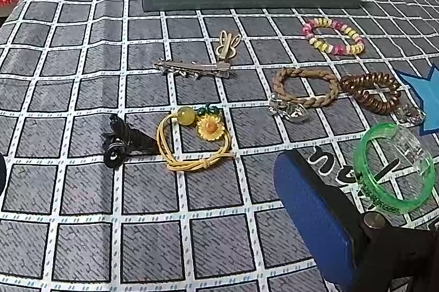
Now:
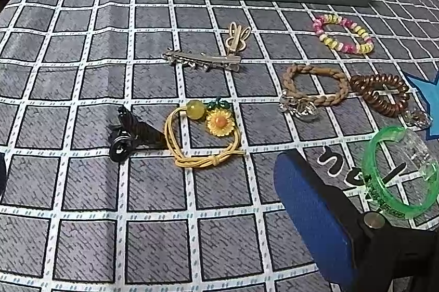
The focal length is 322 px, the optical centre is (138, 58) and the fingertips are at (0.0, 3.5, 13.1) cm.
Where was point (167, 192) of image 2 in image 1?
[160, 195]
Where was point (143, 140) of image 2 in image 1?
[136, 146]
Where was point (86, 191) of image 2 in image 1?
[83, 197]
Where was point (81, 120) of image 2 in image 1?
[77, 129]
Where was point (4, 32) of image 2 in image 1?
[2, 49]
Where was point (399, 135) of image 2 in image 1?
[391, 132]
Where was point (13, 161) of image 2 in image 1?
[13, 170]
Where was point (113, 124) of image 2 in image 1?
[107, 132]
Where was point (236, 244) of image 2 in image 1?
[228, 243]
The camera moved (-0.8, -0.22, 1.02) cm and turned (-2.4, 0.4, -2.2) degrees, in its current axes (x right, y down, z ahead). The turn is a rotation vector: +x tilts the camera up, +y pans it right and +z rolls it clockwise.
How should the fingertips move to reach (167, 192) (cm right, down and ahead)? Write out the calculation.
Same point in image 1: (160, 195)
Lens distortion: large, but it has little effect on this depth
Without the rotation = (160, 195) rotated by (2.4, -0.4, 2.2) degrees = (152, 180)
Disparity in x = 152 - 167 = -15 px
Pixels from centre = 152 - 138 = 14 px
Depth = (focal length * move right - pixels from centre * move ahead) / disparity = (322 * (-0.8) - 14 * 1.02) / (-15) = (-257.6 - 14.28) / (-15) = -271.88 / (-15) = 18.1 cm
Right of the camera: about 1.7 cm
Down from the camera: about 8.1 cm
From the fingertips = (right, down, depth) - fingertips = (1.7, 8.1, 18.1) - (0.0, 3.5, 13.1) = (1.7, 4.6, 5.0) cm
Between the fingers? no
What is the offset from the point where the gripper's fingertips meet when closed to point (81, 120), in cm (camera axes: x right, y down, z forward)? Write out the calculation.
Same point in image 1: (77, 129)
Lens distortion: small
Without the rotation = (77, 129) rotated by (2.4, -0.4, 2.2) degrees = (73, 113)
Disparity in x = 73 - 81 = -8 px, too small to triangulate
Estimated depth: about 21.6 cm
Right of the camera = (x - centre x) * depth / focal length = (81 - 138) * 21.6 / 322 = -3.8 cm
Down from the camera = (y - centre y) * depth / focal length = (120 - 58) * 21.6 / 322 = 4.2 cm
From the fingertips = (right, down, depth) - fingertips = (-3.8, 4.2, 21.6) - (0.0, 3.5, 13.1) = (-3.8, 0.7, 8.5) cm
Between the fingers? no
